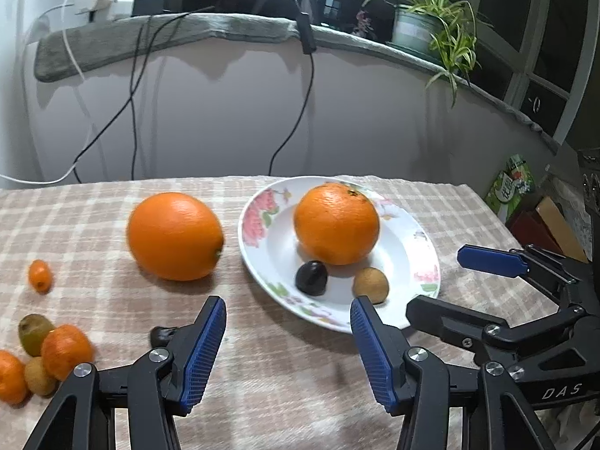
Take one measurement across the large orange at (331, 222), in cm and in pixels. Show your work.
Actual size ≈ 6.9 cm
Opposite edges: (298, 203), (373, 246)
Size in the image = √((373 − 298)² + (246 − 203)²) = 86 px
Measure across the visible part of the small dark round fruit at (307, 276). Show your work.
Actual size ≈ 2.4 cm
Opposite edges: (296, 274), (327, 281)
Size in the image = √((327 − 296)² + (281 − 274)²) = 32 px
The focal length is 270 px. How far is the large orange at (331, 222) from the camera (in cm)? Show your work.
Depth = focal length × actual size / size in the image = 270 × 6.9 / 86 = 21.7 cm
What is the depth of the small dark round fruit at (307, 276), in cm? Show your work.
Depth = focal length × actual size / size in the image = 270 × 2.4 / 32 = 20.2 cm
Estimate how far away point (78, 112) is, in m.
0.323
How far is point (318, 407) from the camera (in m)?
0.146
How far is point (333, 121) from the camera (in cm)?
46.7
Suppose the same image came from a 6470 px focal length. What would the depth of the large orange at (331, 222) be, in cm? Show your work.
Depth = focal length × actual size / size in the image = 6470 × 6.9 / 86 = 519.1 cm
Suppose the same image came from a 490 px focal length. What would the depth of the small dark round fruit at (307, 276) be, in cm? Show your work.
Depth = focal length × actual size / size in the image = 490 × 2.4 / 32 = 36.8 cm
